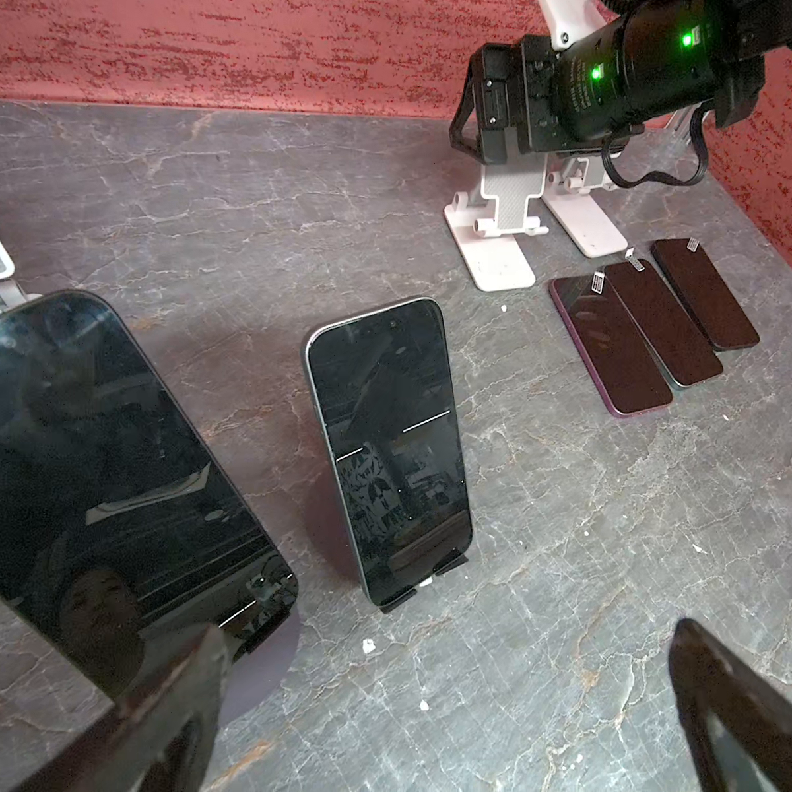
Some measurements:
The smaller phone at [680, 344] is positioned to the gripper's right.
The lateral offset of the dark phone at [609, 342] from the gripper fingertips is 153mm to the right.
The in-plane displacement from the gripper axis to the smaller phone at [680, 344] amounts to 234mm to the right and 75mm down.
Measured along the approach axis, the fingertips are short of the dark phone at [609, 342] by 335mm.
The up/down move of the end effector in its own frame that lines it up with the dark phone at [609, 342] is 64mm down.
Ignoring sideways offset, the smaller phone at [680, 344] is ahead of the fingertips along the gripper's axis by 359mm.
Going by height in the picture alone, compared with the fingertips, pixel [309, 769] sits lower.
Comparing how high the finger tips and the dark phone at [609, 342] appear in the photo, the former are lower.
